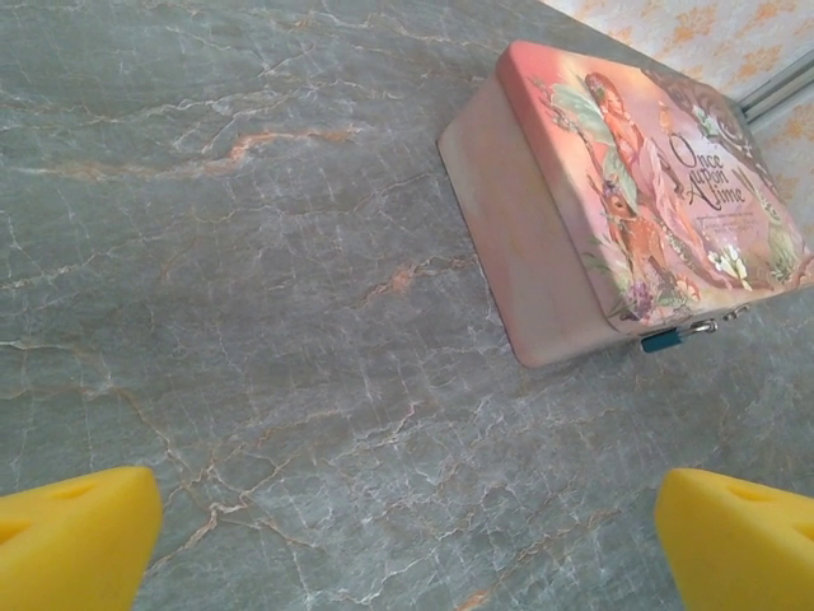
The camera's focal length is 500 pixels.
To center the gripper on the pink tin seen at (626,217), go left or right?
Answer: right
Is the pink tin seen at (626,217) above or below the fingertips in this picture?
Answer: above
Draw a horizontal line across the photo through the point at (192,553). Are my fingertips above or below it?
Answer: above
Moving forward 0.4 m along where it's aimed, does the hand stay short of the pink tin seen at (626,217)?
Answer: no
